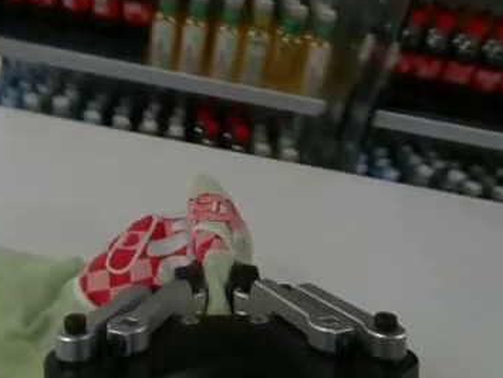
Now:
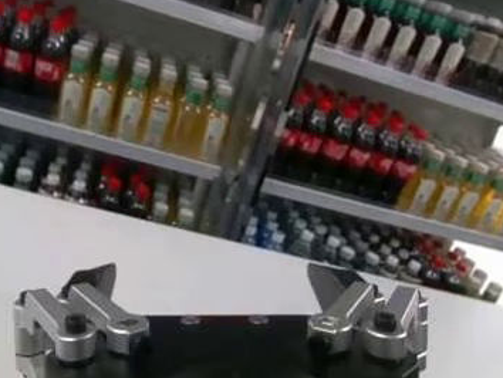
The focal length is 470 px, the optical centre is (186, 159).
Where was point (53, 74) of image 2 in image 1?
[142, 15]
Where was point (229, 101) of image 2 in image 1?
[332, 28]
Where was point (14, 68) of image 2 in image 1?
[103, 14]
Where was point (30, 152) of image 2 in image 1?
[124, 101]
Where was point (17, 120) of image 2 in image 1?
[110, 67]
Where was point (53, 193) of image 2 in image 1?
[151, 135]
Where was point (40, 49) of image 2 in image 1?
out of view
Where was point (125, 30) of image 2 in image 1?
out of view
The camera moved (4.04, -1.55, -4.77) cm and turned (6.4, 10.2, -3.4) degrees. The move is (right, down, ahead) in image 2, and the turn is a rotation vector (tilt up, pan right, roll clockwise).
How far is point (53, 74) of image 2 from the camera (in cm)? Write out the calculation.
In image 1: (142, 15)
Lens distortion: small
Corrected for the turn = (142, 15) rotated by (-6.4, -10.2, 3.4) degrees = (65, 62)
Disparity in x = 65 - 53 = 12 px
Pixels from centre = 65 - 186 = -121 px
Depth = (focal length × move right - pixels from centre × move ahead) / disparity = (470 × 4.04 - (-121) × (-4.77)) / 12 = (1898.8 - 577.17) / 12 = 1321.63 / 12 = 110.1 cm
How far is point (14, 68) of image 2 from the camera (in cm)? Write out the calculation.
In image 1: (103, 14)
Lens distortion: small
Corrected for the turn = (103, 14) rotated by (-6.4, -10.2, 3.4) degrees = (24, 57)
Disparity in y = 57 - 68 = -11 px
Pixels from centre = 57 - 159 = -102 px
Depth = (focal length × move down - pixels from centre × move ahead) / disparity = (470 × (-1.55) - (-102) × (-4.77)) / (-11) = (-728.5 - 486.54) / (-11) = -1215.04 / (-11) = 110.5 cm
